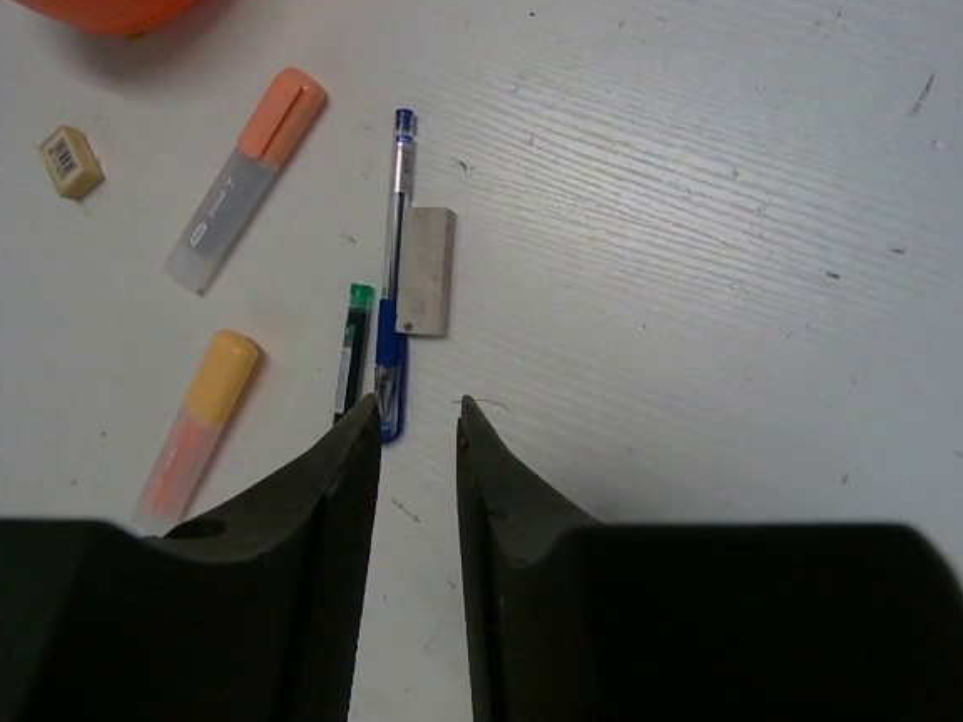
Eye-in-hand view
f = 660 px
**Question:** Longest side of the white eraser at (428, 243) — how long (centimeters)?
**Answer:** 5.5 centimetres

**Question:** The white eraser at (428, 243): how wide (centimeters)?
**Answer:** 2.3 centimetres

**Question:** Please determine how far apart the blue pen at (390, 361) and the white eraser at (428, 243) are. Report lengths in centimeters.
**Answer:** 5.4 centimetres

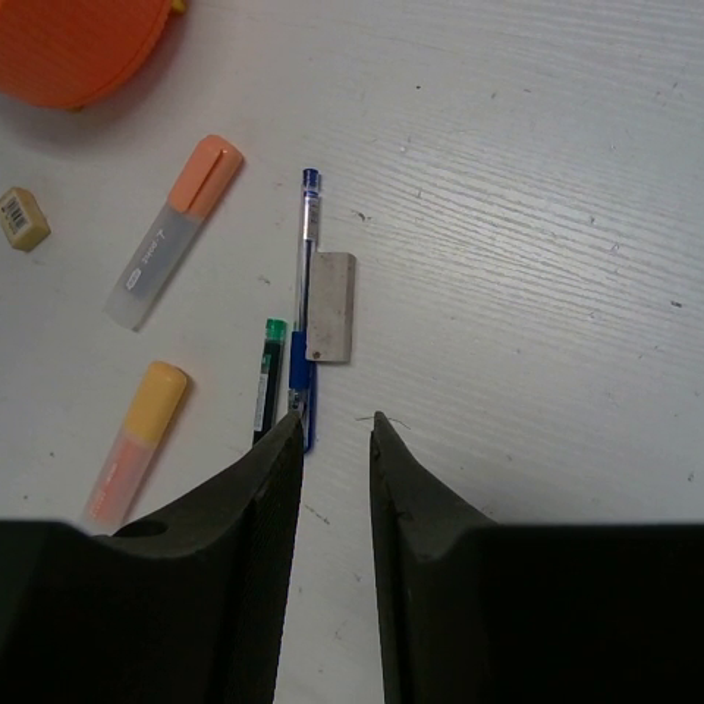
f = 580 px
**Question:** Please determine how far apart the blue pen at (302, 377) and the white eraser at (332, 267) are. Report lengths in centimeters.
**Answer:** 5.7 centimetres

